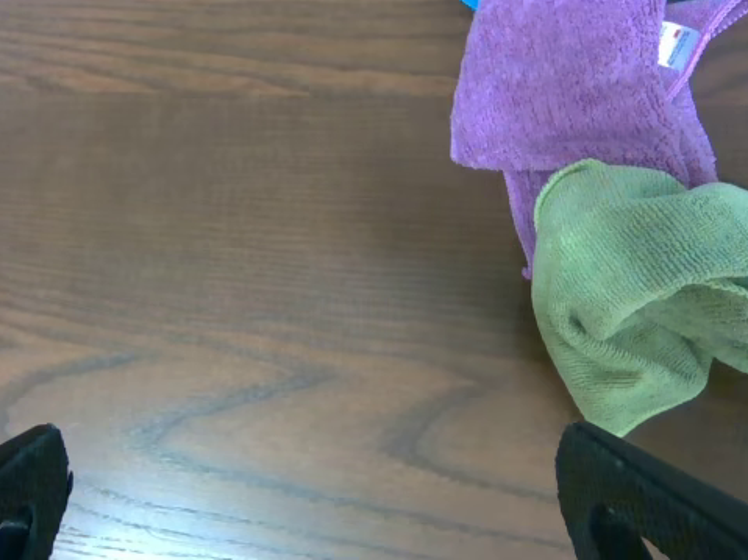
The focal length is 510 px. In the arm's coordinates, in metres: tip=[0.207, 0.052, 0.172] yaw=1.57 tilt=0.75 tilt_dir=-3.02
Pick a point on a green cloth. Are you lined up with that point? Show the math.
Green cloth: pixel (672, 280)
Spot straight below the gripper: (344, 448)
Error right in the picture ≈ 0.128 m
Error up in the picture ≈ 0.062 m
Picture right, in the arm's axes = (cos(yaw), sin(yaw)) = (cos(1.57), sin(1.57)) = (0.001, 1.000)
Picture up, in the arm's axes = (-sin(yaw), cos(yaw)) = (-1.000, 0.001)
Move = error right × picture right + error up × picture up = 0.128 × (0.001, 1.000) + 0.062 × (-1.000, 0.001) = (-0.062, 0.128) m
New position = tip + move = (0.207, 0.052) + (-0.062, 0.128) = (0.145, 0.180) m
Length of the move = √((-0.062)² + 0.128²) = 0.142 m
Lined up (within 0.02 m)? 0.142 ≥ 0.02, so no
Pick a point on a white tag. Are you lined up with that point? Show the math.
White tag: pixel (678, 38)
Spot straight below the gripper: (344, 448)
Error right in the picture ≈ 0.185 m
Error up in the picture ≈ 0.212 m
Picture right, in the arm's axes = (cos(yaw), sin(yaw)) = (cos(1.57), sin(1.57)) = (0.001, 1.000)
Picture up, in the arm's axes = (-sin(yaw), cos(yaw)) = (-1.000, 0.001)
Move = error right × picture right + error up × picture up = 0.185 × (0.001, 1.000) + 0.212 × (-1.000, 0.001) = (-0.212, 0.185) m
New position = tip + move = (0.207, 0.052) + (-0.212, 0.185) = (-0.005, 0.237) m
Length of the move = √((-0.212)² + 0.185²) = 0.281 m
Lined up (within 0.02 m)? 0.281 ≥ 0.02, so no
